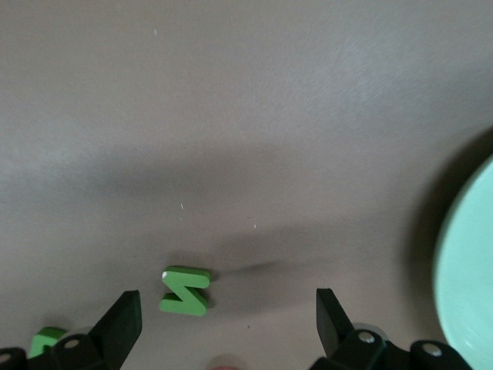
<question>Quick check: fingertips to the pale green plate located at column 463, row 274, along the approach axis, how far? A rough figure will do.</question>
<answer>3 cm.</answer>
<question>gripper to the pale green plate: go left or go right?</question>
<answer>Right.</answer>
